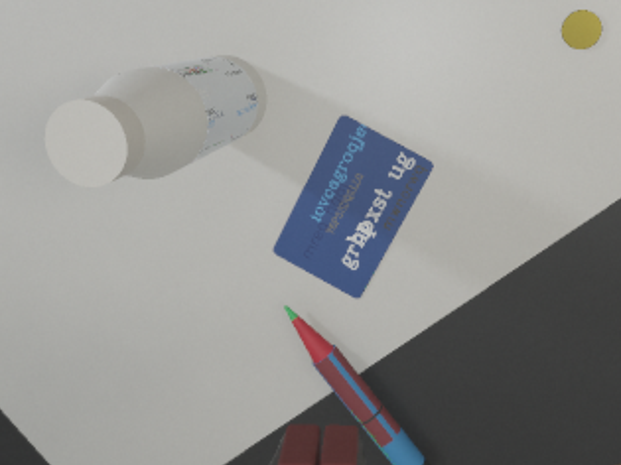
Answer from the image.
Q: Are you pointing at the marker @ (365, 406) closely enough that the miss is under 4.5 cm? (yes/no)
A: no
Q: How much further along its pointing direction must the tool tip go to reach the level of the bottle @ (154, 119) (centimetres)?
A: 10.9
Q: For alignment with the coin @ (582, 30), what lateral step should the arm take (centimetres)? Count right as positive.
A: 10.9
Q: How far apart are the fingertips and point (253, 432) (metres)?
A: 0.274
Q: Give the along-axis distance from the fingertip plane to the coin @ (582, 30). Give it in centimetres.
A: 18.6
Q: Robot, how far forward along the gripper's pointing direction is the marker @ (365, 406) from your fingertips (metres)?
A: 0.210
